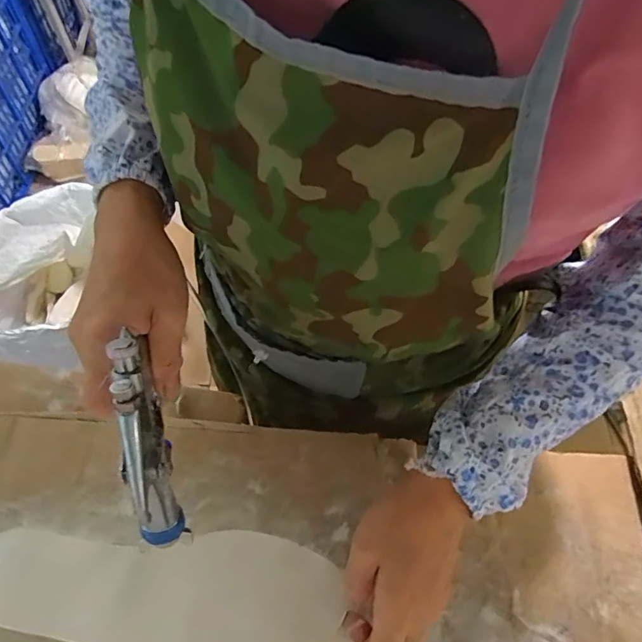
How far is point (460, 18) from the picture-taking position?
172 mm

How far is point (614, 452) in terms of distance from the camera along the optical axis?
448mm

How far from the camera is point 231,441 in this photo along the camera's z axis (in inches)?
16.11

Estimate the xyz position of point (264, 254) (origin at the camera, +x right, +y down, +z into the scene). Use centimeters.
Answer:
(-3.1, -3.4, 25.5)

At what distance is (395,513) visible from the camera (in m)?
0.30

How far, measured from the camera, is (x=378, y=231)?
215mm

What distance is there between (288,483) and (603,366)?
9.51 inches

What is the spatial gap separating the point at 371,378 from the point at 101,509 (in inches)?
9.70

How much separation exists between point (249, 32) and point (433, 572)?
29.7 centimetres

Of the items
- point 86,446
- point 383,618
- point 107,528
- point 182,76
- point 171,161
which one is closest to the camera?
point 182,76

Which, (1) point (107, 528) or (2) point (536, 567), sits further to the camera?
(2) point (536, 567)

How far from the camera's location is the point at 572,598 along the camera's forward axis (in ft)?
1.27

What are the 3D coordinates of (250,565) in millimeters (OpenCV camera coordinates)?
(-54, 187, 349)

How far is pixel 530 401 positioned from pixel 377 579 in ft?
0.48

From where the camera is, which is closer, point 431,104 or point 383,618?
point 431,104

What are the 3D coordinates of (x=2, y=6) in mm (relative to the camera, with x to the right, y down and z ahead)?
(-937, -918, 1405)

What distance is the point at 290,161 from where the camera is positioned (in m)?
0.20

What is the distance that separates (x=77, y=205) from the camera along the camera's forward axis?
1.08 meters

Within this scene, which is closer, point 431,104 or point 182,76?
point 431,104

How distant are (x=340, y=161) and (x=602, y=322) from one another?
212mm

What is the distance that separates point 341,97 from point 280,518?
31.3 cm

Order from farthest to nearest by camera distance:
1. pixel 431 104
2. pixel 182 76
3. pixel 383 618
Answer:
1. pixel 383 618
2. pixel 182 76
3. pixel 431 104

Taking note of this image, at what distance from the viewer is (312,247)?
0.23 metres
